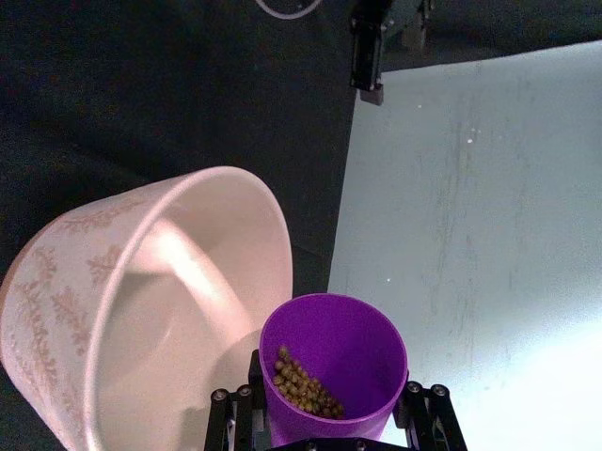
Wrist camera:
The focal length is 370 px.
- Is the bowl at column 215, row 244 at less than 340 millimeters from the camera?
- Yes.
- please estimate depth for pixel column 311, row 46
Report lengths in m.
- The depth is 0.402 meters.
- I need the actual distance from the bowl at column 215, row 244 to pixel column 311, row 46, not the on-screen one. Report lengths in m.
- They're about 0.290 meters apart.
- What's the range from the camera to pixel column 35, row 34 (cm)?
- About 14.4 centimeters from the camera.
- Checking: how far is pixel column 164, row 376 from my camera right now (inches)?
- Estimated at 7.8 inches.
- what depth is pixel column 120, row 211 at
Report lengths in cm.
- 12.1 centimeters.
